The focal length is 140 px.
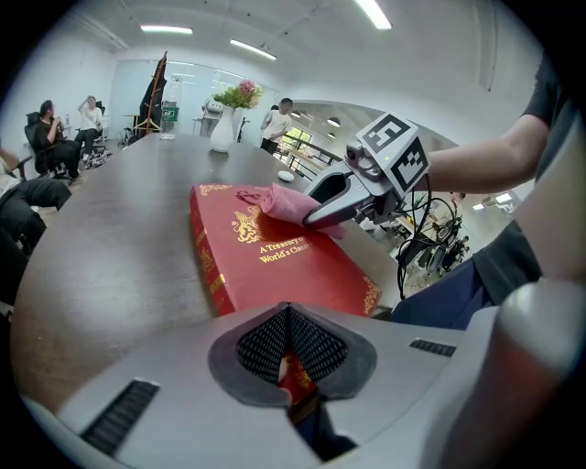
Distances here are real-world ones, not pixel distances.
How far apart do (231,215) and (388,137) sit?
0.22 meters

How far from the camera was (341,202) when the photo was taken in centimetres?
17.2

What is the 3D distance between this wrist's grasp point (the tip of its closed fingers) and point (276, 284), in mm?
26

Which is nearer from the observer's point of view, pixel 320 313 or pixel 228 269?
pixel 320 313

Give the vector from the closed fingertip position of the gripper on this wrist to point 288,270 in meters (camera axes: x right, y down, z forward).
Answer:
(-0.008, -0.014, 0.033)

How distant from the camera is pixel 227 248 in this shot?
0.435 feet

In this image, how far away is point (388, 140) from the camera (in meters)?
0.12

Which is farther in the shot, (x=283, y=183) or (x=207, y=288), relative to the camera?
(x=283, y=183)

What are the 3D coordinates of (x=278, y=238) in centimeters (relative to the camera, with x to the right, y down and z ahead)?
(-1.3, 0.6, 17.4)

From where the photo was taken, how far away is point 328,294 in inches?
5.37

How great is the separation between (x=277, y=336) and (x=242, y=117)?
5251 mm

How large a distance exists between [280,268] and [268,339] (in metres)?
0.07

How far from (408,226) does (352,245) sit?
7.246 ft

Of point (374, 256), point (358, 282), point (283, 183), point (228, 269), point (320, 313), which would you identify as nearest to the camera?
point (320, 313)

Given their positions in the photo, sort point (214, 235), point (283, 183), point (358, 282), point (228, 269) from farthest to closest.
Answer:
point (283, 183)
point (358, 282)
point (214, 235)
point (228, 269)

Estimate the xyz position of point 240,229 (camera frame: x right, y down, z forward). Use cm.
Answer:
(-5.8, -0.5, 15.9)

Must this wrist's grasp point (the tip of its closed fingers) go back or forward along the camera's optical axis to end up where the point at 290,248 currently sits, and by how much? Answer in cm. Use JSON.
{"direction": "forward", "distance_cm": 5.9}

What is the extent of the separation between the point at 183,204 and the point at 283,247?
0.20 m

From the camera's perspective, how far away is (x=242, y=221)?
0.17 m

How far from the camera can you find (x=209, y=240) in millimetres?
130

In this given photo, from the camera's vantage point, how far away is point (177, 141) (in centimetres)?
48.2

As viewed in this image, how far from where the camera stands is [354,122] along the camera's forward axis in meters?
3.85

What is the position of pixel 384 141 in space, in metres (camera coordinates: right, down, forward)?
(0.115, -0.111, 0.128)

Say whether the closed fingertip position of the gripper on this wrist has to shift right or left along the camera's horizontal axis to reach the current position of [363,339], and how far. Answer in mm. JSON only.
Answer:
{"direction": "right", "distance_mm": 30}

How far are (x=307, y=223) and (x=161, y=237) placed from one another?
20.3 cm

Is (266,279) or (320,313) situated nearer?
(320,313)

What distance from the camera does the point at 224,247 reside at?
13.2 cm
